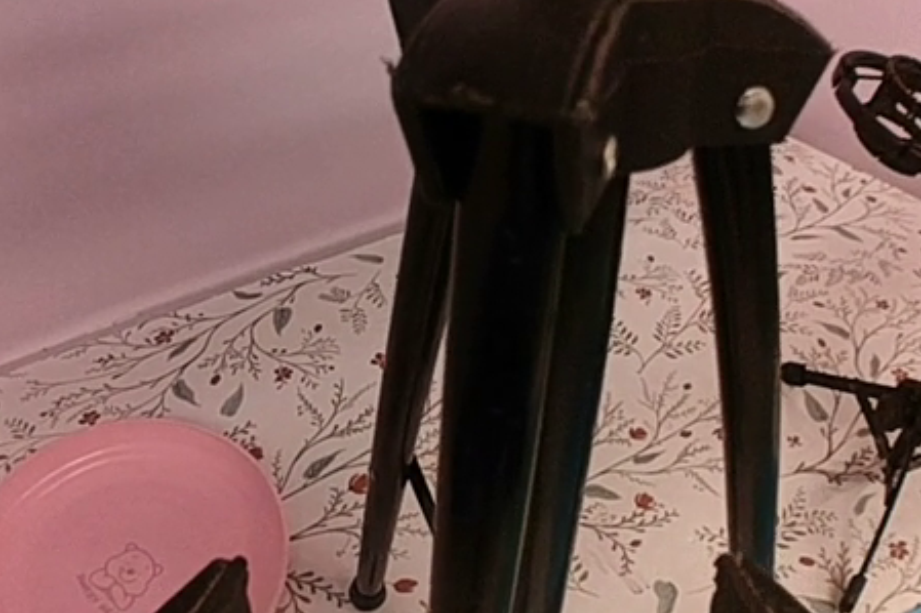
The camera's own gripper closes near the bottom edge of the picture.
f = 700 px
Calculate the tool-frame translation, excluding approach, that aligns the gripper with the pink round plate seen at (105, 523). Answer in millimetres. 219 millimetres left and 207 millimetres down
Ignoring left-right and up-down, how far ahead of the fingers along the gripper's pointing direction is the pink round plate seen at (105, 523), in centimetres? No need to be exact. 18 centimetres
